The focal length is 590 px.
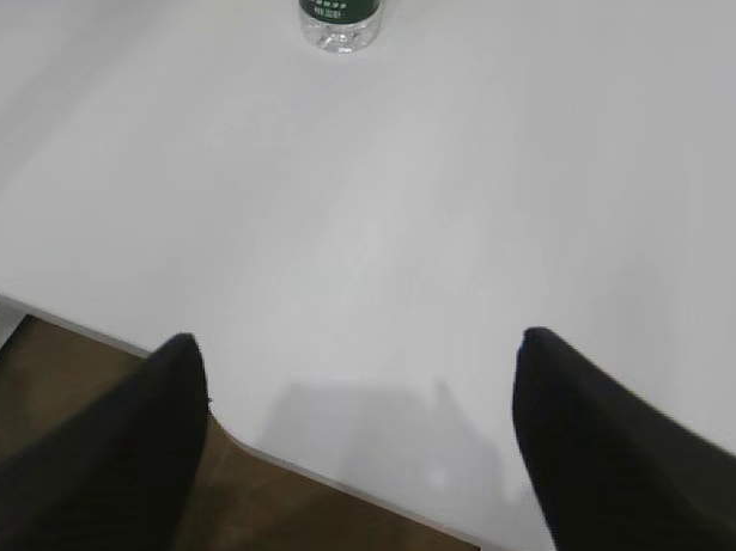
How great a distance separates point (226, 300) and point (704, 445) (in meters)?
0.248

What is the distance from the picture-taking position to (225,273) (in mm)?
306

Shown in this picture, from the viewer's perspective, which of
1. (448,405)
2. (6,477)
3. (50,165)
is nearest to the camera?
(6,477)

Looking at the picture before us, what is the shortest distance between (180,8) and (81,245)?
204 millimetres

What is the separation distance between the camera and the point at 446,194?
13.19 inches

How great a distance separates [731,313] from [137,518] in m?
0.302

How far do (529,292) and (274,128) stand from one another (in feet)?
0.594

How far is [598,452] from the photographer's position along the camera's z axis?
0.085 meters

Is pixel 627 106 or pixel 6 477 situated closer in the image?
pixel 6 477

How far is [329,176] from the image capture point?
0.340m

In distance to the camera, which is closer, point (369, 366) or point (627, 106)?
point (369, 366)

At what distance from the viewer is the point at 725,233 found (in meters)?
0.323

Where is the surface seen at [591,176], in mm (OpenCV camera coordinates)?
(131, -58, 343)

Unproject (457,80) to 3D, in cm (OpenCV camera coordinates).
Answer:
(5.9, -12.9, 38.4)

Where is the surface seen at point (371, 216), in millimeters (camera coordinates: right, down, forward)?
(2, -33, 326)

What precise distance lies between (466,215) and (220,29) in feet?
0.735

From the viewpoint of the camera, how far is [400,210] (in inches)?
12.92

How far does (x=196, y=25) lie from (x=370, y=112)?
0.146 m

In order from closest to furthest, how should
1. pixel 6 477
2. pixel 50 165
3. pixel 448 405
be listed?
pixel 6 477, pixel 448 405, pixel 50 165

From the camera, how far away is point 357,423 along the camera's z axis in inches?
10.51

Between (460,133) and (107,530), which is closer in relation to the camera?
(107,530)

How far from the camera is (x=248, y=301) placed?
0.976ft

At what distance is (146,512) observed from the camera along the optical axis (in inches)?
3.65
